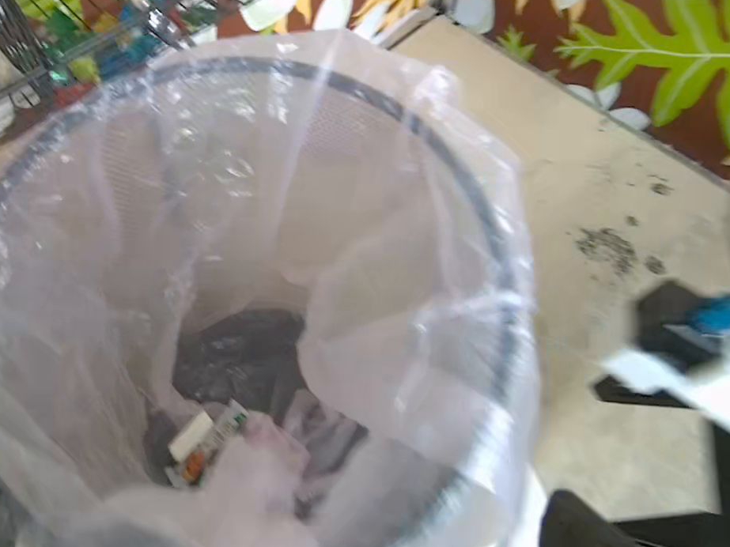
<question>Answer this for the image: the spot at (159, 122) closer to the camera than the spot at (189, 474)? Yes or no?</question>
<answer>yes</answer>
<question>What's the spatial distance between the spot at (722, 24) and the plastic-lined trash bin at (491, 214)? Roughly is fine.</question>
<answer>52 centimetres</answer>
<question>What's the front-to-back distance from the plastic-lined trash bin at (491, 214) to the spot at (722, 24), relative to the camera? Roughly is fine.</question>
<answer>36 centimetres</answer>
<question>Which is the more faraway one, the spot at (183, 50) or the spot at (430, 509)?</question>
<answer>the spot at (183, 50)</answer>
<question>Find the distance between the spot at (377, 444) and the camera. Roughly is fine.</question>
<answer>22 centimetres</answer>
<question>Would the spot at (652, 50) be more than 30 centimetres from the camera in this shot? Yes or no?</question>
<answer>yes</answer>
